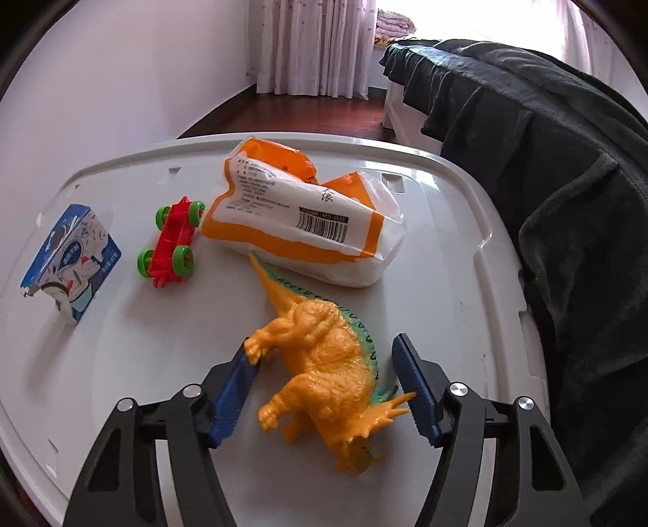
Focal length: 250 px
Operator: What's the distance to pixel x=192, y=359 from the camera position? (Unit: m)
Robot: From where the picture was taken, pixel x=192, y=359 is about 0.116 m away.
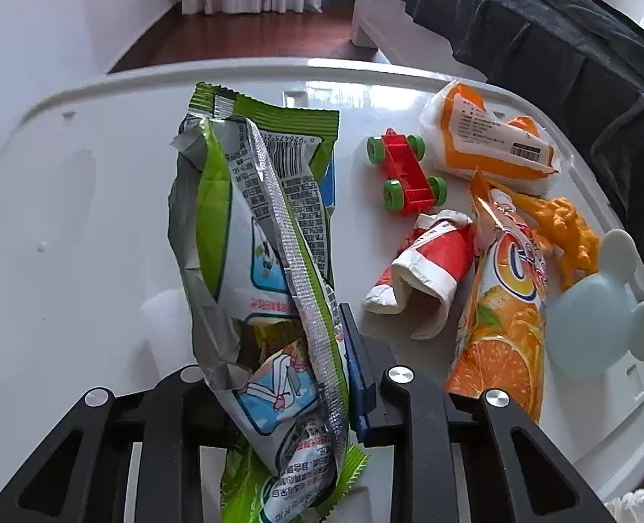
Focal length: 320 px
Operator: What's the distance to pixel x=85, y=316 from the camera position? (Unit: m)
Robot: From where the picture was taken, pixel x=85, y=316 is about 0.133 m away.
